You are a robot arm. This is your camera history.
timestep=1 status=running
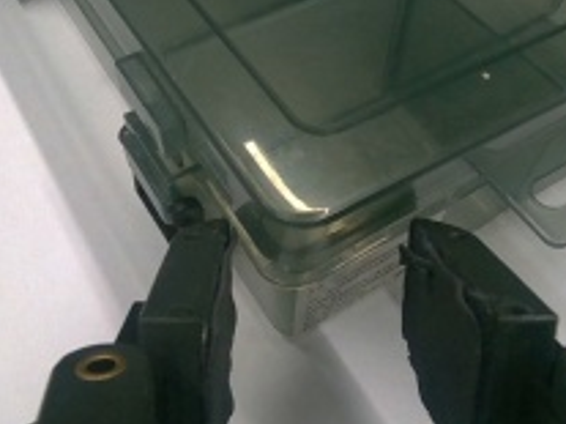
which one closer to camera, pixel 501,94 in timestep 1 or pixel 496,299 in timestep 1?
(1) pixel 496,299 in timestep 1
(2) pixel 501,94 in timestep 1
(1)
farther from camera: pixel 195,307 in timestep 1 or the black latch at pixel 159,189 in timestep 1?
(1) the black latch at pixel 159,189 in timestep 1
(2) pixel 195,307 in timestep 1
(1)
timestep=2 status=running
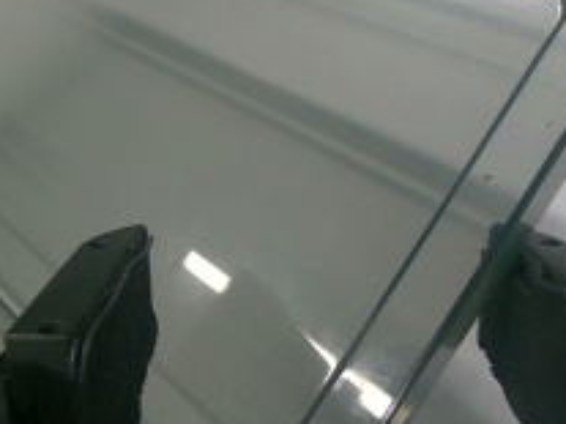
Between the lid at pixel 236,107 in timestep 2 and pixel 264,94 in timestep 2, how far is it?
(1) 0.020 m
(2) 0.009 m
(2)
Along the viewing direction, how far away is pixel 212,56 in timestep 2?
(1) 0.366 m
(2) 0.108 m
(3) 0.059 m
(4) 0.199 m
(4)
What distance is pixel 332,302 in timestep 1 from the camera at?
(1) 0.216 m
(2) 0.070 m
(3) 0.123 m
(3)
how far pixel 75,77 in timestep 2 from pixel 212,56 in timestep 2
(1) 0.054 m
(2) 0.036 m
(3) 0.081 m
(1)
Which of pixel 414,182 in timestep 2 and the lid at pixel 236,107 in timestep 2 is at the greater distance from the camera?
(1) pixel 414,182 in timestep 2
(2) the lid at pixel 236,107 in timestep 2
(2)
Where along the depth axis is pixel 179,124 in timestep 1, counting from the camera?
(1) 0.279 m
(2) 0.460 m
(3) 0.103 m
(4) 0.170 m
(3)
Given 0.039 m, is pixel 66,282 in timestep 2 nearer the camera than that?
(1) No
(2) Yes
(1)
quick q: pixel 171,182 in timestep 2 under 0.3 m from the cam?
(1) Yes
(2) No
(1)
